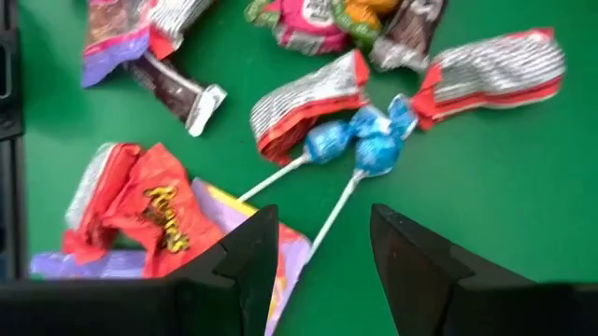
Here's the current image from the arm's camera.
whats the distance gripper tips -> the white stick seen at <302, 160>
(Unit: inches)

About 2.2 in straight-line.

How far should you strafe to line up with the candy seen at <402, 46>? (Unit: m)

Approximately 0.043 m to the right.

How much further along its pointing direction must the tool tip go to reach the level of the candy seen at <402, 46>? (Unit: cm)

Approx. 6.8 cm.

